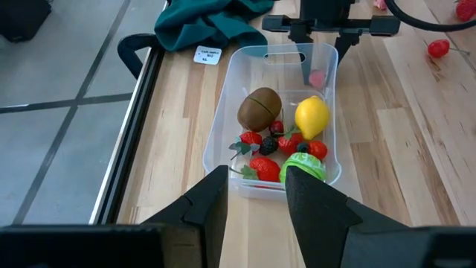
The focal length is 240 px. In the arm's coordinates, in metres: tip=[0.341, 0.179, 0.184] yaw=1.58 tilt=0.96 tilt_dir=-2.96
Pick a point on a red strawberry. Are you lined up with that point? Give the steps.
Red strawberry: pixel (317, 149)
Going straight down, the gripper lands at: (290, 248)
Gap right in the image ≈ 0.046 m
Gap up in the image ≈ 0.105 m
Image right, in the arm's axes = (cos(yaw), sin(yaw)) = (cos(1.58), sin(1.58)) = (-0.009, 1.000)
Image up, in the arm's axes = (-sin(yaw), cos(yaw)) = (-1.000, -0.009)
Move = gap right * image right + gap up * image up = 0.046 * (-0.009, 1.000) + 0.105 * (-1.000, -0.009) = (-0.105, 0.045) m
Target = tip + move = (0.341, 0.179) + (-0.105, 0.045) = (0.236, 0.224) m
Distance to move = sqrt((-0.105)^2 + 0.045^2) = 0.114 m
Lined up (within 0.02 m)? 0.114 >= 0.02, so no
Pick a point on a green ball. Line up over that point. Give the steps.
Green ball: pixel (303, 160)
Going straight down, the gripper lands at: (290, 248)
Gap right in the image ≈ 0.025 m
Gap up in the image ≈ 0.077 m
Image right, in the arm's axes = (cos(yaw), sin(yaw)) = (cos(1.58), sin(1.58)) = (-0.009, 1.000)
Image up, in the arm's axes = (-sin(yaw), cos(yaw)) = (-1.000, -0.009)
Move = gap right * image right + gap up * image up = 0.025 * (-0.009, 1.000) + 0.077 * (-1.000, -0.009) = (-0.077, 0.024) m
Target = tip + move = (0.341, 0.179) + (-0.077, 0.024) = (0.264, 0.203) m
Distance to move = sqrt((-0.077)^2 + 0.024^2) = 0.081 m
Lined up before moving (within 0.02 m)? 0.081 >= 0.02, so no
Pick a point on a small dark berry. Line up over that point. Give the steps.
Small dark berry: pixel (268, 147)
Going straight down, the gripper lands at: (290, 248)
Gap right in the image ≈ -0.014 m
Gap up in the image ≈ 0.118 m
Image right, in the arm's axes = (cos(yaw), sin(yaw)) = (cos(1.58), sin(1.58)) = (-0.009, 1.000)
Image up, in the arm's axes = (-sin(yaw), cos(yaw)) = (-1.000, -0.009)
Move = gap right * image right + gap up * image up = -0.014 * (-0.009, 1.000) + 0.118 * (-1.000, -0.009) = (-0.118, -0.015) m
Target = tip + move = (0.341, 0.179) + (-0.118, -0.015) = (0.223, 0.164) m
Distance to move = sqrt((-0.118)^2 + (-0.015)^2) = 0.119 m
Lined up before moving (within 0.02 m)? 0.119 >= 0.02, so no
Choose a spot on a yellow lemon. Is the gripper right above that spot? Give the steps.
Yellow lemon: pixel (311, 115)
Going straight down, the gripper lands at: (290, 248)
Gap right in the image ≈ 0.043 m
Gap up in the image ≈ 0.142 m
Image right, in the arm's axes = (cos(yaw), sin(yaw)) = (cos(1.58), sin(1.58)) = (-0.009, 1.000)
Image up, in the arm's axes = (-sin(yaw), cos(yaw)) = (-1.000, -0.009)
Move = gap right * image right + gap up * image up = 0.043 * (-0.009, 1.000) + 0.142 * (-1.000, -0.009) = (-0.142, 0.042) m
Target = tip + move = (0.341, 0.179) + (-0.142, 0.042) = (0.199, 0.221) m
Distance to move = sqrt((-0.142)^2 + 0.042^2) = 0.148 m
Lined up (within 0.02 m)? 0.148 >= 0.02, so no
